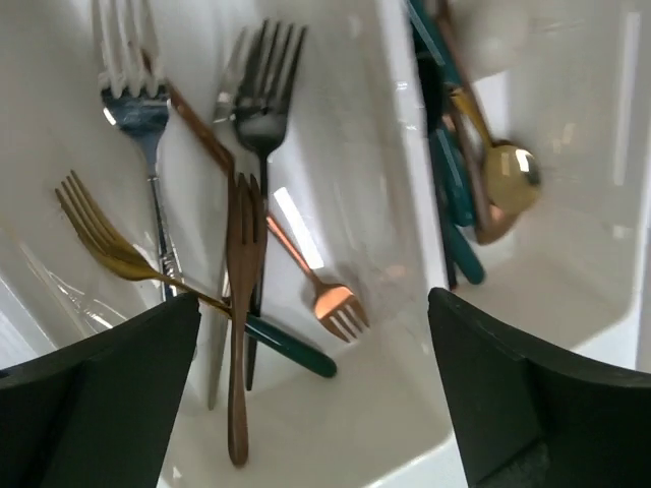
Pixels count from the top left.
nearest pick (point (285, 429), point (192, 147)) - point (192, 147)
point (381, 241) distance from lens - 19 cm
d(point (285, 429), point (285, 24)) - 22 cm
point (285, 24) depth value - 17 cm
3D distance between point (381, 241) and point (185, 185) - 10 cm
est. distance point (608, 333) to point (192, 147) - 27 cm
